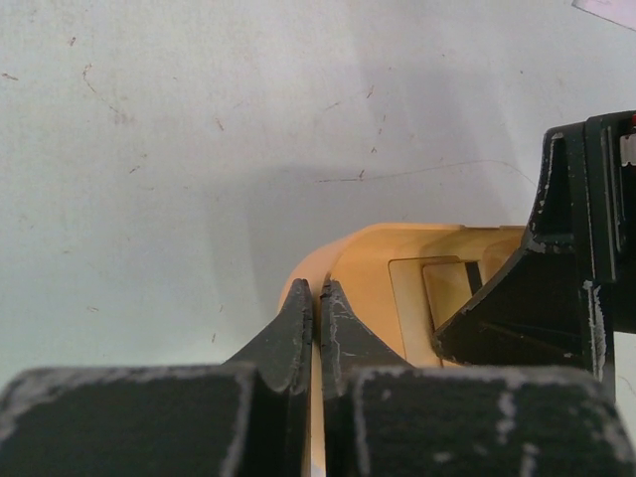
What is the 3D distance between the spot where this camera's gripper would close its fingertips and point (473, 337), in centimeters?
8.3

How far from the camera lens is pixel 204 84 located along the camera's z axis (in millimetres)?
249

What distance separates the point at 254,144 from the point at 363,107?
78 millimetres

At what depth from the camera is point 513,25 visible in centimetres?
34.5

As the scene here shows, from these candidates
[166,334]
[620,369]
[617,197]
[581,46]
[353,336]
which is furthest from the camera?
[581,46]

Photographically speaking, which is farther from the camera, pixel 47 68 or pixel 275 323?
pixel 47 68

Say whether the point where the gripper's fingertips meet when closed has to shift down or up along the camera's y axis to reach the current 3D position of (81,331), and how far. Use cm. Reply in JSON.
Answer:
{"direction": "down", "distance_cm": 2.4}

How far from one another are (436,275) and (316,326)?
0.407 ft

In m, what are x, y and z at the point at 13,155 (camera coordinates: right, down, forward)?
(-0.148, -0.040, 0.208)

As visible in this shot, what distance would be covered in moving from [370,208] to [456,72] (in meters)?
0.136

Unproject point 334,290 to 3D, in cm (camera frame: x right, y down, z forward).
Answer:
(0.5, 1.6, 13.1)

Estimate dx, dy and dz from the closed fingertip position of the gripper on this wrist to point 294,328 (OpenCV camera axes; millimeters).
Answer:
(-6, 3, -51)

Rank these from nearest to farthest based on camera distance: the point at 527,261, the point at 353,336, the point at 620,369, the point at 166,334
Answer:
the point at 353,336
the point at 527,261
the point at 166,334
the point at 620,369

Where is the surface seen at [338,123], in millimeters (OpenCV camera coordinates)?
(13, -72, 268)

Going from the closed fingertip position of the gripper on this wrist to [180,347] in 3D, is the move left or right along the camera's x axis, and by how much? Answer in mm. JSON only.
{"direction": "left", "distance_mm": 67}

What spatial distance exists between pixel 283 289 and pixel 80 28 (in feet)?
0.602

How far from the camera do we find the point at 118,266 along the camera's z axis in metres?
0.208

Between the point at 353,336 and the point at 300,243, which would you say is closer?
the point at 353,336

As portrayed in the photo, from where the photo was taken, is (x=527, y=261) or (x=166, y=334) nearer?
(x=527, y=261)

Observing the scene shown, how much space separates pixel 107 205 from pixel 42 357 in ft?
0.248

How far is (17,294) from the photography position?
0.192 meters

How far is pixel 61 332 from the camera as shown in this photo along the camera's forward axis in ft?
0.633

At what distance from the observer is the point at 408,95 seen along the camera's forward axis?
29.1 centimetres

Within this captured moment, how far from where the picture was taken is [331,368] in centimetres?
7.7

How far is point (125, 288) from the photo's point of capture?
206 mm

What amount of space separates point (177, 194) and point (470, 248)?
0.158 metres

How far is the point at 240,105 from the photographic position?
0.252 meters
